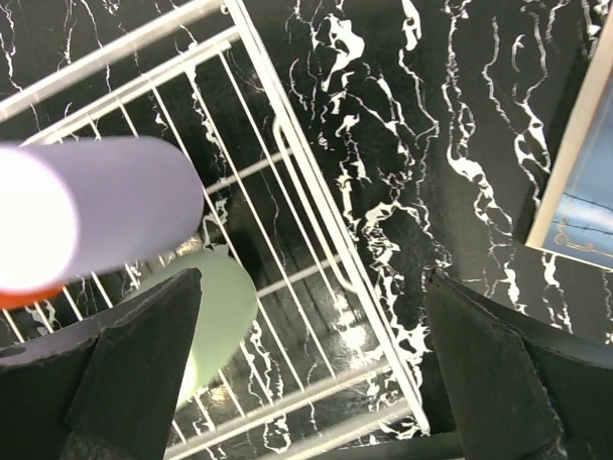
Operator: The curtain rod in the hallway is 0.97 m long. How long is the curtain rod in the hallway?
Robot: 0.97 m
Operator: What is the depth separation between the spot at 52,347 and the spot at 232,39, the farther of the two?
Robot: ~232 mm
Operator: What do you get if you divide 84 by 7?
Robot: 12
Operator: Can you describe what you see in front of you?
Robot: A white wire rack sits on a dark, veined surface, with a purple object, a pale green one and a bit of something orange-red on its left side. At the right edge is part of a flat item with a light wooden-looking border and a blue inside. My two dark gripper fingers reach in from the bottom.
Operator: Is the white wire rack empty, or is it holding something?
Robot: The rack is holding a few rounded objects.
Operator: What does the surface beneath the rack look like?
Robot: Black marble with white veins
Operator: Where along the depth axis is the point at 593,165, counting from the camera?
Robot: ~290 mm
Operator: Tell me the depth offset from the spot at 567,364 to the spot at 398,36.
Robot: ~241 mm
Operator: Give me the direct distance from the point at 593,165 to the spot at 533,228.
Robot: ~62 mm
